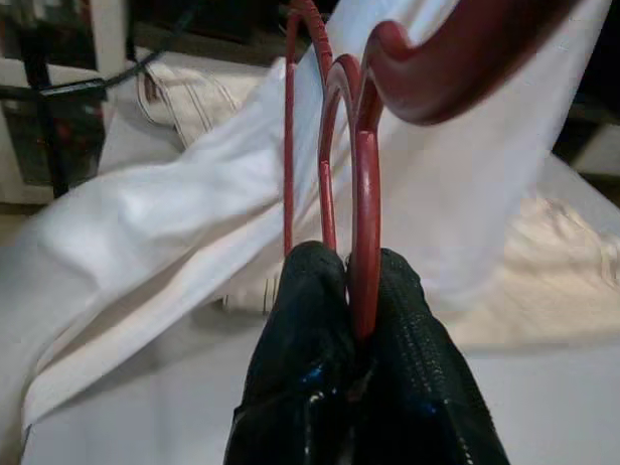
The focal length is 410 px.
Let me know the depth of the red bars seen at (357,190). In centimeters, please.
7.0 cm.
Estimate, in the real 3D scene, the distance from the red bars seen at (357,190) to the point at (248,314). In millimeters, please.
241 mm.
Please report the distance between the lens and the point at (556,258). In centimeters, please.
42.6 cm.
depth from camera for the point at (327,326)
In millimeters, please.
64 mm.
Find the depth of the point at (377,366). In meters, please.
0.063 m.
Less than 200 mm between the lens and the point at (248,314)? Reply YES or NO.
NO.
